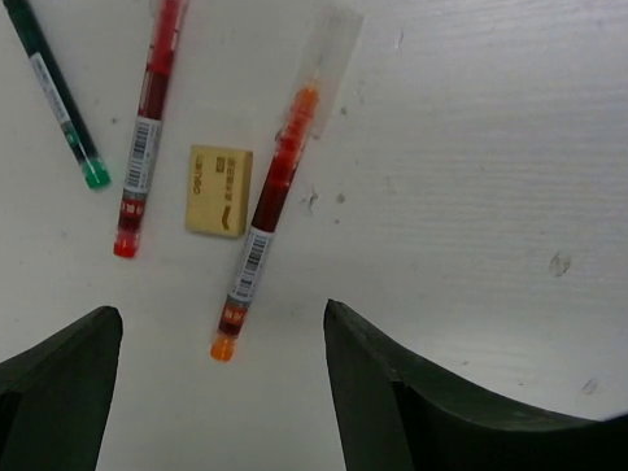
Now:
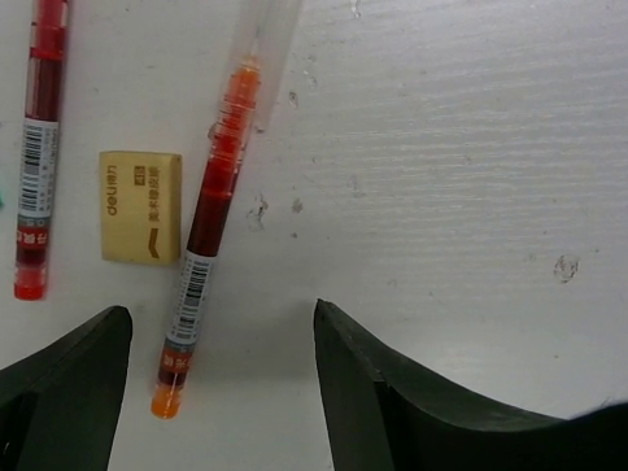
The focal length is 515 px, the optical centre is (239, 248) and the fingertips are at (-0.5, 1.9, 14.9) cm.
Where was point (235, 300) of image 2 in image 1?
[286, 269]
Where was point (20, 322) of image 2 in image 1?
[115, 275]
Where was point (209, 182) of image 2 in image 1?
[273, 174]
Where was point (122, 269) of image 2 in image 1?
[200, 236]
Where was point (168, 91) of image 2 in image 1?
[247, 102]
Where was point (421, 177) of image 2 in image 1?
[442, 181]
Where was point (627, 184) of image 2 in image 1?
[614, 198]
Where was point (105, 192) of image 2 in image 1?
[193, 176]
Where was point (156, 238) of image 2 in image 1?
[228, 214]
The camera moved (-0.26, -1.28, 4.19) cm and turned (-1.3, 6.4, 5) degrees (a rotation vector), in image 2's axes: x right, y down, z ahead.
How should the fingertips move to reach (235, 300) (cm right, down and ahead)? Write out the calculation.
Same point in image 1: (286, 269)
Lens distortion: small
With the camera's turn undone = (286, 269) rotated by (1.3, -6.4, -5) degrees = (230, 256)
Shift in y = 256 - 300 = -44 px
Pixels from centre = 256 - 248 = 8 px
Depth = (focal length * move down - pixels from centre * move ahead) / shift = (515 * (-1.28) - 8 * 4.19) / (-44) = (-659.2 - 33.52) / (-44) = -692.72 / (-44) = 15.7 cm
Right of the camera = (x - centre x) * depth / focal length = (235 - 239) * 15.7 / 515 = -0.1 cm
Down from the camera = (y - centre y) * depth / focal length = (300 - 248) * 15.7 / 515 = 1.6 cm
From the fingertips = (right, down, depth) - fingertips = (-0.1, 1.6, 15.7) - (-0.5, 1.9, 14.9) = (0.4, -0.3, 0.8) cm
Between the fingers? maybe
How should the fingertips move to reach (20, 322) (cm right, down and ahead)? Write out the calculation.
Same point in image 1: (115, 275)
Lens distortion: small
With the camera's turn undone = (115, 275) rotated by (1.3, -6.4, -5) degrees = (55, 278)
Shift in y = 278 - 322 = -44 px
Pixels from centre = 278 - 248 = 30 px
Depth = (focal length * move down - pixels from centre * move ahead) / shift = (515 * (-1.28) - 30 * 4.19) / (-44) = (-659.2 - 125.7) / (-44) = -784.9 / (-44) = 17.8 cm
Right of the camera = (x - centre x) * depth / focal length = (20 - 239) * 17.8 / 515 = -7.6 cm
Down from the camera = (y - centre y) * depth / focal length = (322 - 248) * 17.8 / 515 = 2.6 cm
From the fingertips = (right, down, depth) - fingertips = (-7.6, 2.6, 17.8) - (-0.5, 1.9, 14.9) = (-7.1, 0.7, 2.9) cm
Between the fingers? no
